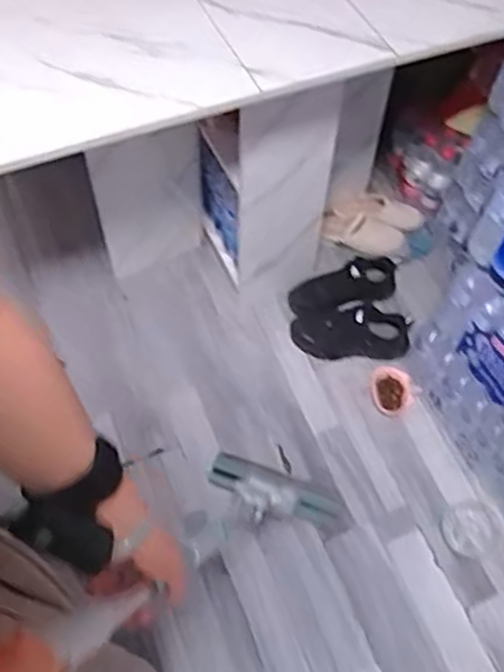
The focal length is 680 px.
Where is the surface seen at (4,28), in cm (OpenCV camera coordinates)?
(-38.7, -48.0, 106.7)

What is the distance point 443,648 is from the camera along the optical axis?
4.098ft

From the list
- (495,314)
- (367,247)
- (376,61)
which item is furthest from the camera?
(367,247)

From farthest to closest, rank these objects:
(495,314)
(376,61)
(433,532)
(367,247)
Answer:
(367,247) > (433,532) > (495,314) > (376,61)

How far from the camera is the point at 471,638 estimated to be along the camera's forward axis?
1.261 meters

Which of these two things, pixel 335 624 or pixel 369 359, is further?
pixel 369 359

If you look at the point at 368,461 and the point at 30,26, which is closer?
the point at 30,26

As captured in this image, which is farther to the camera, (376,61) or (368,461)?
(368,461)

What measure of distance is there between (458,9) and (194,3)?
1.448ft

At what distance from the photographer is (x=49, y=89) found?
99.4 centimetres

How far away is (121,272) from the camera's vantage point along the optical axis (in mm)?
1684

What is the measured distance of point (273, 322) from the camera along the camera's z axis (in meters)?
1.595

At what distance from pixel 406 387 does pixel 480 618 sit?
473mm

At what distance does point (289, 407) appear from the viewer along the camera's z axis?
1.495 m

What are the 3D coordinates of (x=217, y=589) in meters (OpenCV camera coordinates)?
(-0.065, 0.479, 1.301)

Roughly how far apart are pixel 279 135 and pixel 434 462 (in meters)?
0.734

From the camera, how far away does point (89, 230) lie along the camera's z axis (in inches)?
67.54

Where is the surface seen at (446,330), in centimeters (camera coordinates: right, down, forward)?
(38.7, -1.2, 135.4)

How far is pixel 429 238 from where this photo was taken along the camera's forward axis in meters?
1.698

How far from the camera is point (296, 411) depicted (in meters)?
1.491

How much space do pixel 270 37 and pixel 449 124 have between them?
2.475 feet

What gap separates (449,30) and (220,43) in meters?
0.374

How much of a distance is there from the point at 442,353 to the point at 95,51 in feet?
2.846
